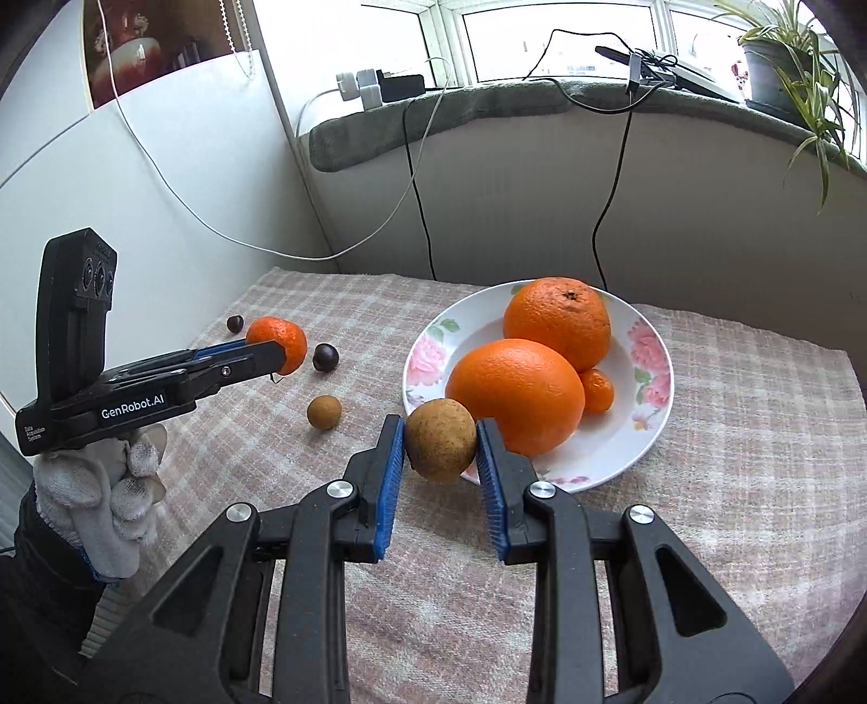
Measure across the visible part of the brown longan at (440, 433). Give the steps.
Physical span ≈ 3.1 cm
Opposite edges: (440, 398), (440, 483)
Apparent span = 483 - 398 = 85 px
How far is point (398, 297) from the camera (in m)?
0.352
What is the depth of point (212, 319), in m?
0.434
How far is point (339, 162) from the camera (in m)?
0.461
